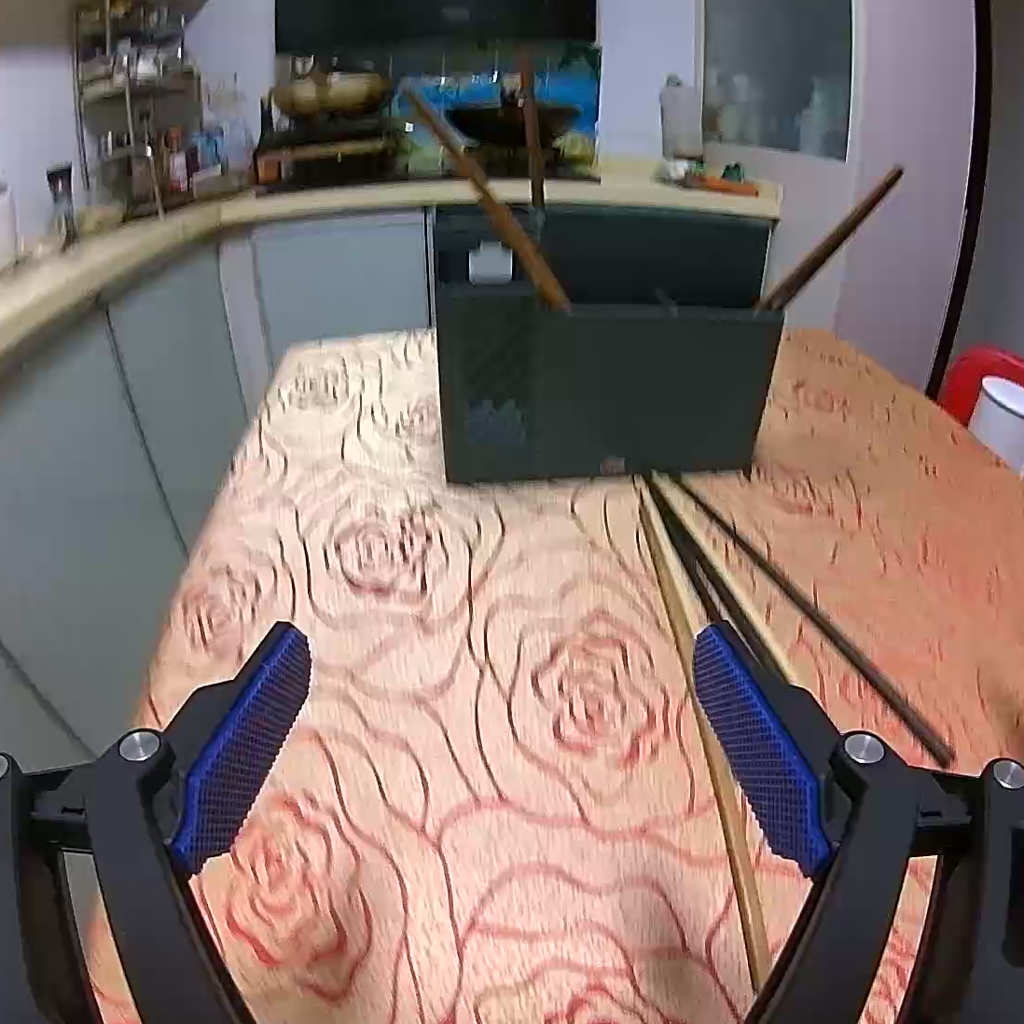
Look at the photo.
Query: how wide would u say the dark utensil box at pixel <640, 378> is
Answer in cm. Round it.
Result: 12 centimetres.
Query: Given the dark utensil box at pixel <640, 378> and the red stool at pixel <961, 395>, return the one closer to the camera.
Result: The dark utensil box.
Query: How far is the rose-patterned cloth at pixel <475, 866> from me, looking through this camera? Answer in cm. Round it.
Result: 17 centimetres.
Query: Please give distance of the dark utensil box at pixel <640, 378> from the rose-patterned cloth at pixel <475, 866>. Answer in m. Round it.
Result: 0.26 metres.
